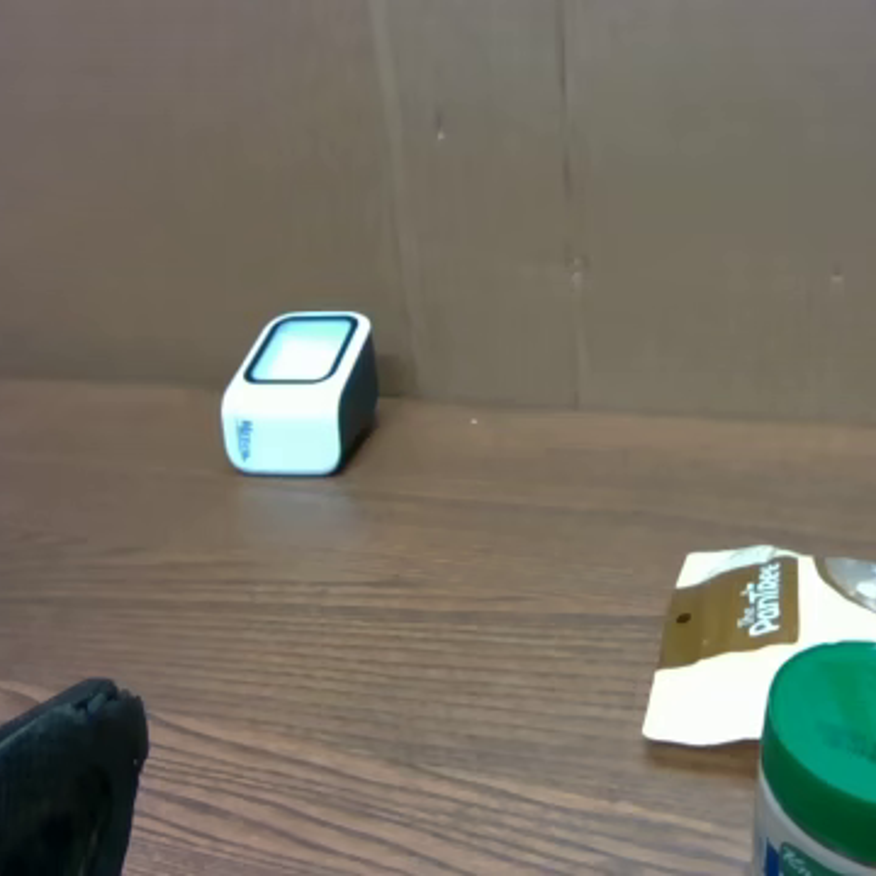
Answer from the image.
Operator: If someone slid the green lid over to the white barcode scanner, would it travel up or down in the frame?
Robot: Up
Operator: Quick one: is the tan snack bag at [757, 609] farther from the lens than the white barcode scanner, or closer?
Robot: Closer
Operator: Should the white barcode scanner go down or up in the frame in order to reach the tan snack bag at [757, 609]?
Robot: Down
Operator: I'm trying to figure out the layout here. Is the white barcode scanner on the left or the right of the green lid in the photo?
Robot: Left
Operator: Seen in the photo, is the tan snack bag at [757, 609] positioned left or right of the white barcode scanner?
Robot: Right
